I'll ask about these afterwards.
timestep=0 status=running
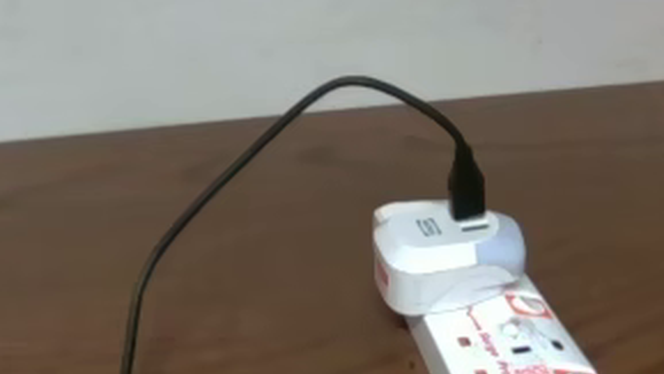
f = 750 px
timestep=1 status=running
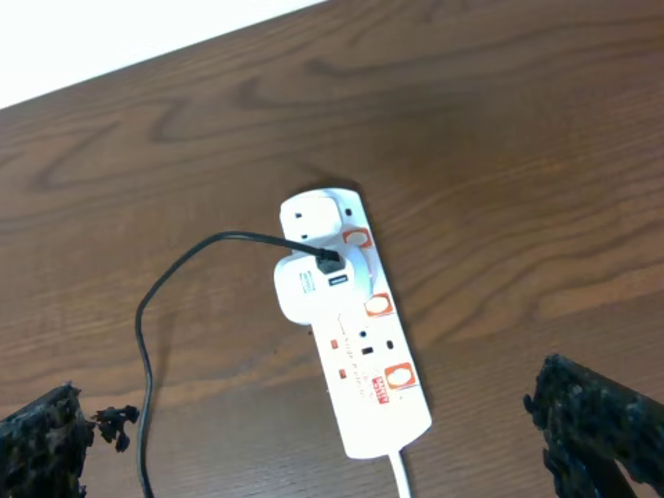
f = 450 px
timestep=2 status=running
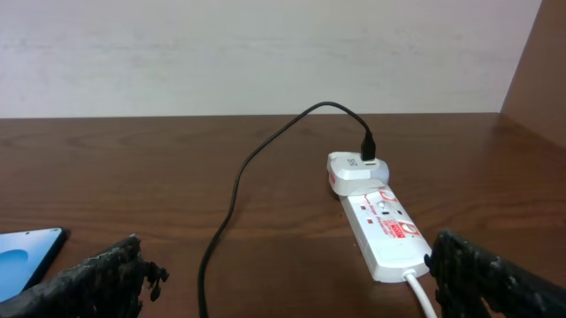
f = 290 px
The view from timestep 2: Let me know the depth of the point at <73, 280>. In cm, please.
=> 6.5
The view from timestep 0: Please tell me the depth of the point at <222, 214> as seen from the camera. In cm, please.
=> 49.0
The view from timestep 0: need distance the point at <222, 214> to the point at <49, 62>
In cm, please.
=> 20.7
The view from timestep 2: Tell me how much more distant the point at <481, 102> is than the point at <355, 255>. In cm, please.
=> 34.4
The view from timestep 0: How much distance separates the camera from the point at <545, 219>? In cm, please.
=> 47.8
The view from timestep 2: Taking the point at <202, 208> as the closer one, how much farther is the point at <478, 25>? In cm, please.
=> 19.3
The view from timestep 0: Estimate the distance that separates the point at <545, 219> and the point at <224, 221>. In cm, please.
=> 20.6
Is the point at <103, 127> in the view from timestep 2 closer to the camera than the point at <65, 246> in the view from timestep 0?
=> no
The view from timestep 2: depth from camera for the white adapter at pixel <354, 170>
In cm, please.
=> 34.1
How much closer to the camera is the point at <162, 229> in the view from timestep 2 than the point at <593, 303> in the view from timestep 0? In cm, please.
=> 6.4
